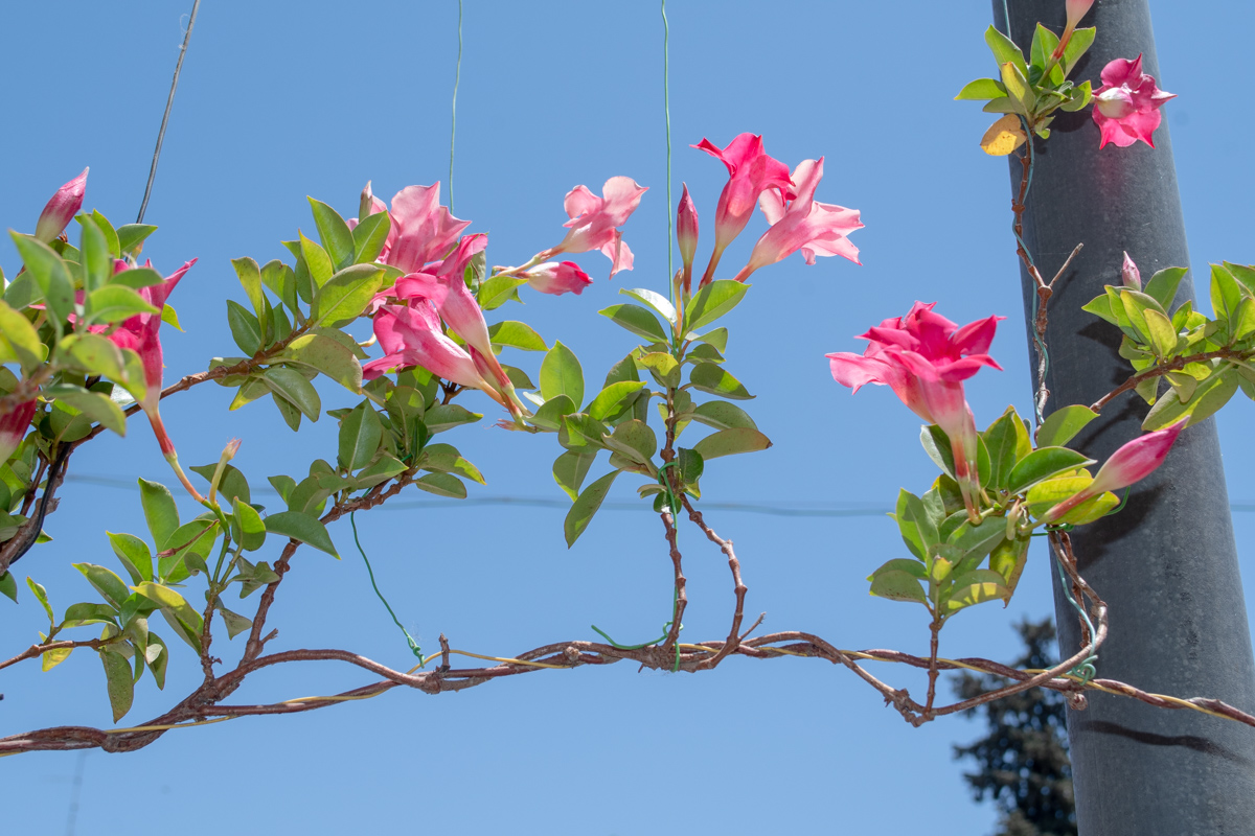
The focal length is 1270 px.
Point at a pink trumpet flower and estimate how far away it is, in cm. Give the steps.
Location: (152, 356)
Edges: (144, 263), (192, 496)
Size in pixels = √((192 - 144)² + (496 - 263)²) = 238 px
Physical size ≈ 8.3 cm
Distance from the camera = focal length × physical size / size in pixels = 1270 × 8.3 / 238 = 44.3 cm
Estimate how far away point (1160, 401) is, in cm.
51.9
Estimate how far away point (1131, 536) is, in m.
0.524
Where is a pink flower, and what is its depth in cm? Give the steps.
Location: (928, 377)
Edges: (890, 320), (975, 515)
Size in pixels = √((975 - 890)² + (515 - 320)²) = 213 px
Physical size ≈ 7.8 cm
Distance from the camera = focal length × physical size / size in pixels = 1270 × 7.8 / 213 = 46.5 cm
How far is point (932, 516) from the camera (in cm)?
48.2
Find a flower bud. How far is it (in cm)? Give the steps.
Location: (686, 232)
Edges: (685, 183), (686, 286)
Size in pixels = √((686 - 685)² + (286 - 183)²) = 103 px
Physical size ≈ 4.2 cm
Distance from the camera = focal length × physical size / size in pixels = 1270 × 4.2 / 103 = 51.8 cm
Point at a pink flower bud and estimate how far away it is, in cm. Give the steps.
Location: (1124, 466)
Edges: (1046, 520), (1188, 420)
Size in pixels = √((1188 - 1046)² + (520 - 420)²) = 174 px
Physical size ≈ 6.3 cm
Distance from the camera = focal length × physical size / size in pixels = 1270 × 6.3 / 174 = 46.0 cm
